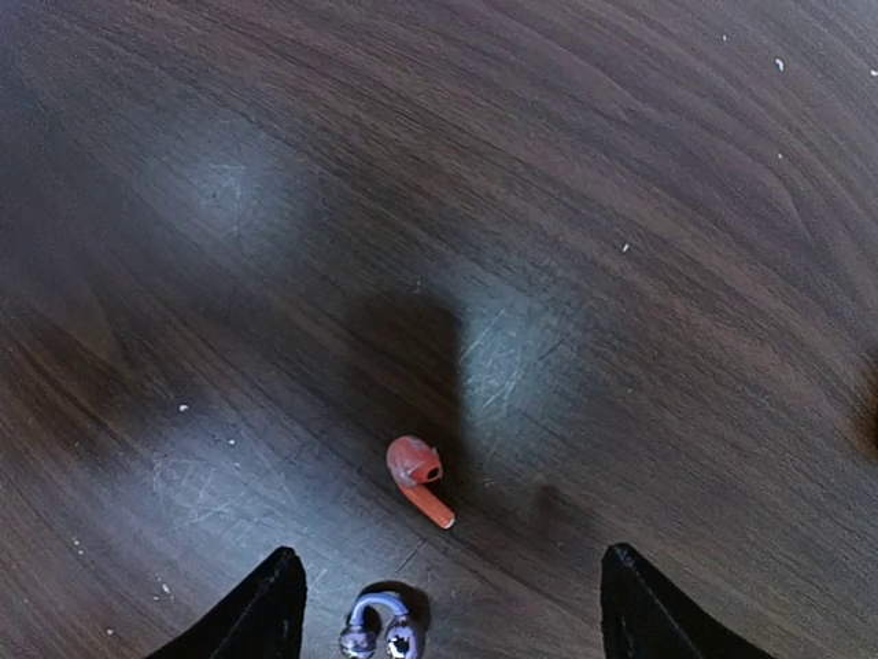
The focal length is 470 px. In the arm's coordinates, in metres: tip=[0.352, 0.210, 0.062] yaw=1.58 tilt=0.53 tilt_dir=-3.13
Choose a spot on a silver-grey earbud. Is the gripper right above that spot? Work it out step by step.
Silver-grey earbud: at (402, 641)
Going straight down, the gripper lands at: (453, 518)
Offset right in the image ≈ -0.016 m
Offset up in the image ≈ -0.042 m
Image right, in the arm's axes = (cos(yaw), sin(yaw)) = (cos(1.58), sin(1.58)) = (-0.009, 1.000)
Image up, in the arm's axes = (-sin(yaw), cos(yaw)) = (-1.000, -0.009)
Move = offset right × image right + offset up × image up = -0.016 × (-0.009, 1.000) + (-0.042) × (-1.000, -0.009) = (0.042, -0.016) m
Goal = tip + move = (0.352, 0.210) + (0.042, -0.016) = (0.394, 0.194) m
Length of the move = √(0.042² + (-0.016)²) = 0.045 m
Lined up (within 0.02 m)? 0.045 ≥ 0.02, so no
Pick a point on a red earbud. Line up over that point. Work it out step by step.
Red earbud: at (414, 477)
Going straight down, the gripper lands at: (453, 518)
Offset right in the image ≈ -0.011 m
Offset up in the image ≈ 0.016 m
Image right, in the arm's axes = (cos(yaw), sin(yaw)) = (cos(1.58), sin(1.58)) = (-0.009, 1.000)
Image up, in the arm's axes = (-sin(yaw), cos(yaw)) = (-1.000, -0.009)
Move = offset right × image right + offset up × image up = -0.011 × (-0.009, 1.000) + 0.016 × (-1.000, -0.009) = (-0.016, -0.011) m
Goal = tip + move = (0.352, 0.210) + (-0.016, -0.011) = (0.336, 0.199) m
Length of the move = √((-0.016)² + (-0.011)²) = 0.019 m
Lined up already (within 0.02 m)? 0.019 < 0.02, so yes
